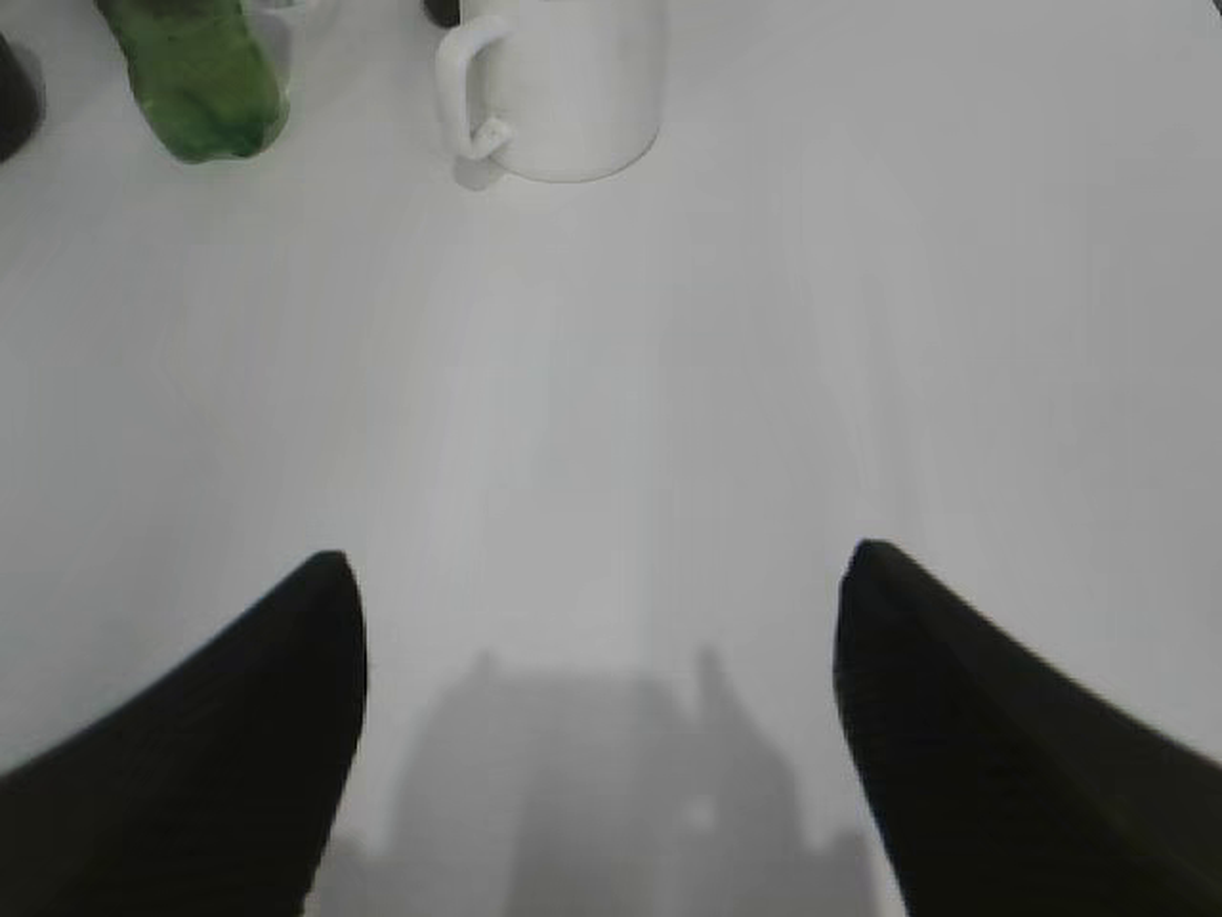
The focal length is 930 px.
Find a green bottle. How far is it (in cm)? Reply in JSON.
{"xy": [205, 86], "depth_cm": 38.7}
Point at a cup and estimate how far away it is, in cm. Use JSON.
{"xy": [566, 75], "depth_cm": 36.0}
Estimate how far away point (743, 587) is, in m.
0.286
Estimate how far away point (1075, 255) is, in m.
0.361
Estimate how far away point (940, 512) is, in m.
0.299
